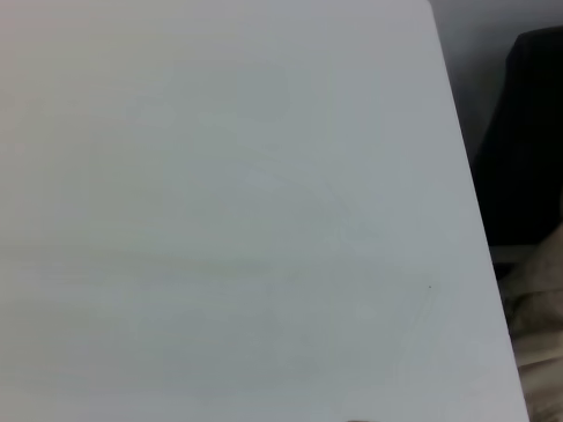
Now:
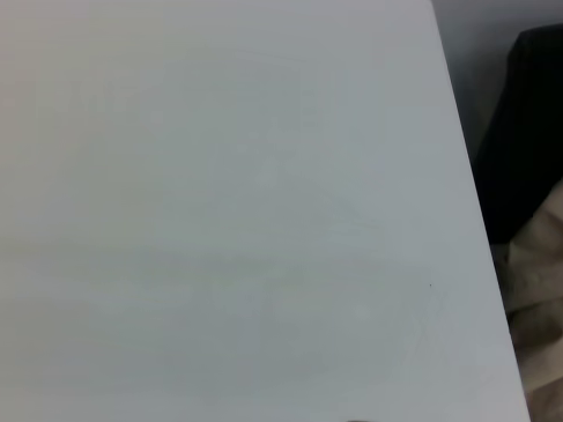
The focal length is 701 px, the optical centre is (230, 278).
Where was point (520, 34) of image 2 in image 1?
[519, 36]
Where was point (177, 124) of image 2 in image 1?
[177, 126]
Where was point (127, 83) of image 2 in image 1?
[128, 86]
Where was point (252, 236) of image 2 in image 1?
[252, 238]
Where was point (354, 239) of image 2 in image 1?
[353, 241]
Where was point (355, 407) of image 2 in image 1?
[354, 408]
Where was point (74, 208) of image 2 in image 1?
[75, 210]
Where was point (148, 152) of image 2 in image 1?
[149, 154]
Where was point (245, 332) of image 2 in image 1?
[245, 333]
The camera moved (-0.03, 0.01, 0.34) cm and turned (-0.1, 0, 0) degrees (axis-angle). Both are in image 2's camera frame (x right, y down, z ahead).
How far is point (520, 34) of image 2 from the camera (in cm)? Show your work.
Same point in image 1: (519, 36)
Lens distortion: small
Corrected for the turn = (519, 36) rotated by (0.1, 0, 0) degrees = (519, 35)
Disparity in x = 519 - 520 = -1 px, too small to triangulate
Estimated depth ≈ 85.3 cm
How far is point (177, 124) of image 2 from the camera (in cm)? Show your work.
Same point in image 1: (177, 126)
Lens distortion: small
Corrected for the turn = (177, 126) rotated by (0.1, 0, 0) degrees = (177, 125)
Disparity in y = 125 - 124 = 1 px, too small to triangulate
Estimated depth ≈ 56.9 cm
